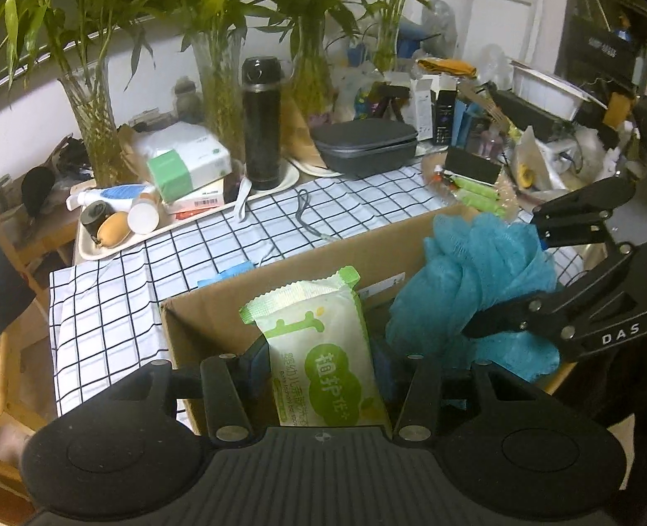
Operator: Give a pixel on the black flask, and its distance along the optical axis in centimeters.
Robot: (262, 122), 47.1 cm
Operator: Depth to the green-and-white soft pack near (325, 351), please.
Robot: It's about 13.9 cm away.
